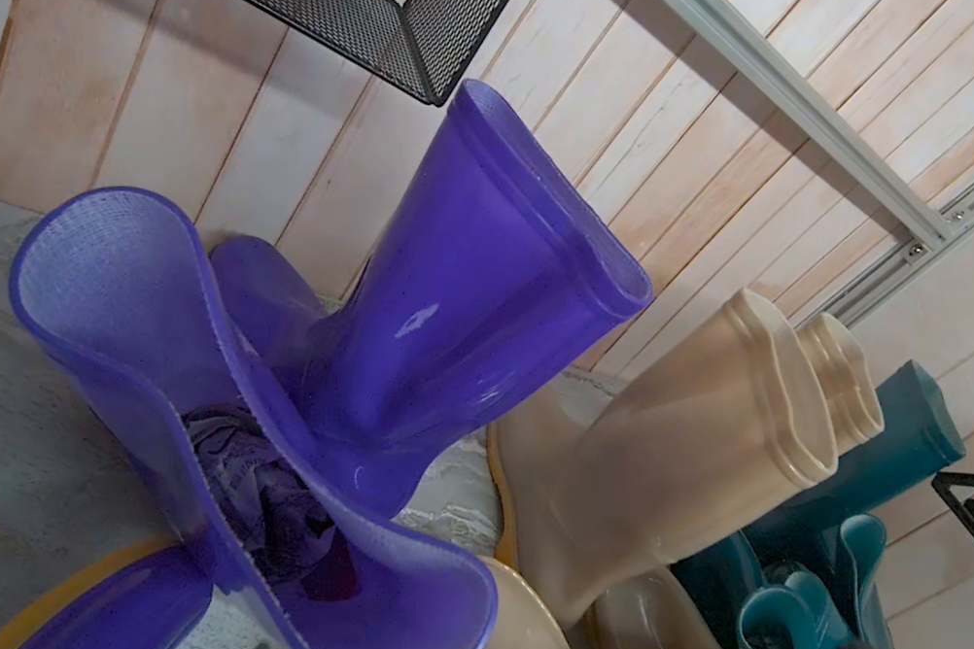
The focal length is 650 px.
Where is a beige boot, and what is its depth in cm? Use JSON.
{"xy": [713, 438], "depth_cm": 39.2}
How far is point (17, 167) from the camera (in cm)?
44.2
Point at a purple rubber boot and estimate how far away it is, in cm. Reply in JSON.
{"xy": [500, 280], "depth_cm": 35.4}
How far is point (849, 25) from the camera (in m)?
0.60
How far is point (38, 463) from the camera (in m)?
0.35
